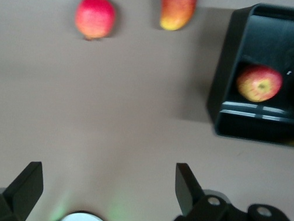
(1) How far does the arm still need to advance before the fingertips are even with the pink-red round fruit at (95,17), in cm?
Solution: 25.7 centimetres
(2) To point the jaws dead-on at the pink-red round fruit at (95,17), how much should they move horizontally and vertically in the end effector's frame, in cm?
Solution: left by 4.0 centimetres / up by 16.9 centimetres
(3) How far does the apple at (260,83) sit from the gripper fingertips, in cm?
Solution: 38.6 centimetres
